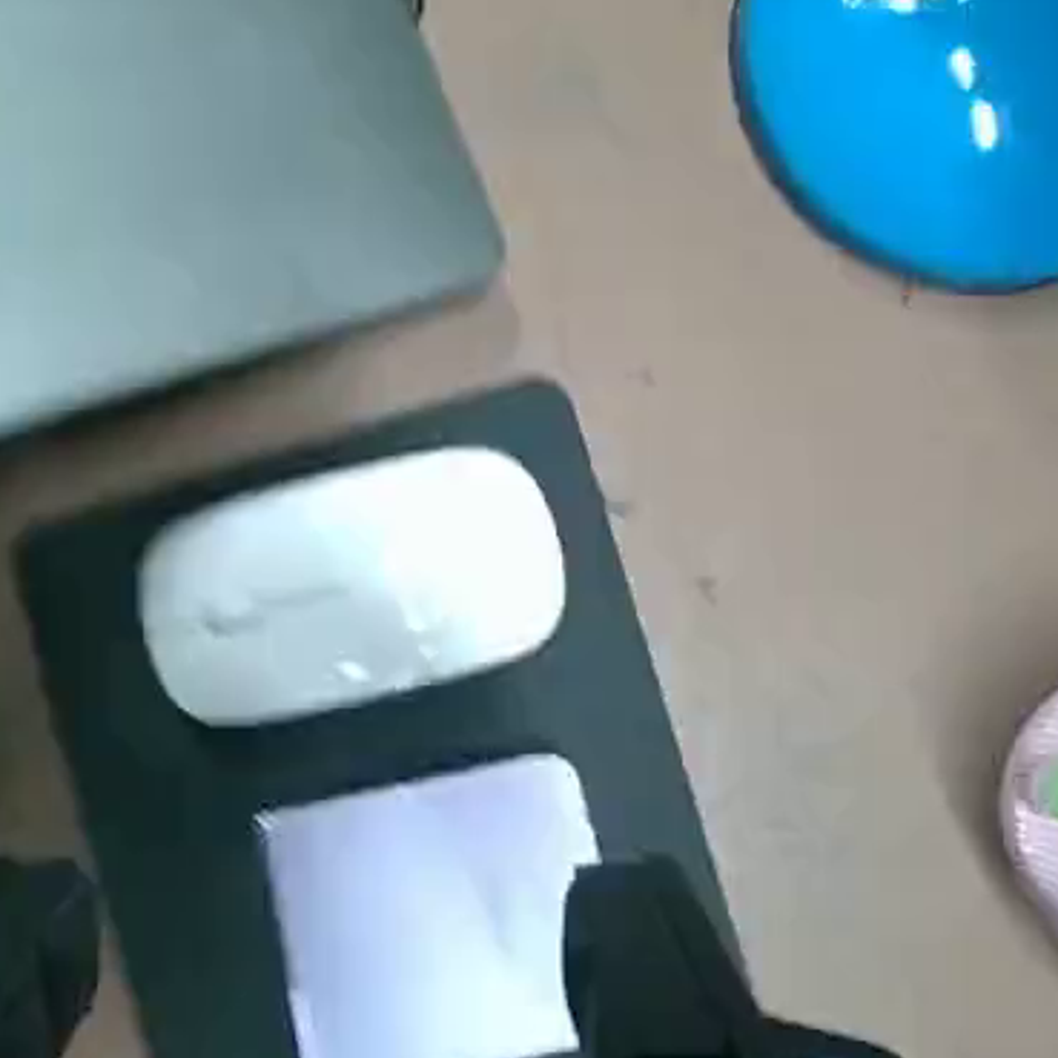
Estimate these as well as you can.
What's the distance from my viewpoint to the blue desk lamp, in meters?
Around 0.313 metres

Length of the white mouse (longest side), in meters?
Around 0.112 metres

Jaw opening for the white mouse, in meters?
Around 0.059 metres

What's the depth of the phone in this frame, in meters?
Around 0.287 metres

